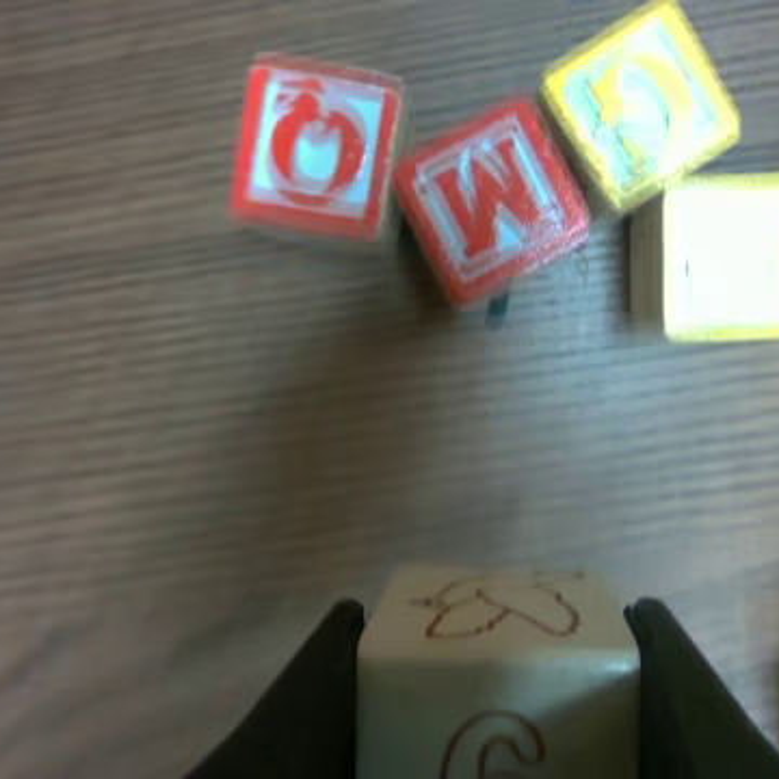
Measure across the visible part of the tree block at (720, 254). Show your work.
Real size ≈ 3.2 cm
Opposite edges: (718, 176), (724, 338)
Size in pixels = √((724 − 718)² + (338 − 176)²) = 162 px
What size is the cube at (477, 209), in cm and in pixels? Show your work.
Real size ≈ 3.1 cm
Opposite edges: (421, 240), (563, 163)
Size in pixels = √((563 − 421)² + (240 − 163)²) = 162 px
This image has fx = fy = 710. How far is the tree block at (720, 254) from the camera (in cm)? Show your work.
Distance = focal length × real size ÷ size in pixels = 710 × 3.2 ÷ 162 = 14.0 cm
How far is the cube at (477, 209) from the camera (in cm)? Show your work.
Distance = focal length × real size ÷ size in pixels = 710 × 3.1 ÷ 162 = 13.6 cm
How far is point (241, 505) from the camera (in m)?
0.173
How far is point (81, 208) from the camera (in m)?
0.166
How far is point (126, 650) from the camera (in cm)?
17.7
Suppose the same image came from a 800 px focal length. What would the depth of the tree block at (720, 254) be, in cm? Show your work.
Distance = focal length × real size ÷ size in pixels = 800 × 3.2 ÷ 162 = 15.8 cm
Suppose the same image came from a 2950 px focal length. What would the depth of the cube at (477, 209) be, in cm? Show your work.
Distance = focal length × real size ÷ size in pixels = 2950 × 3.1 ÷ 162 = 56.5 cm
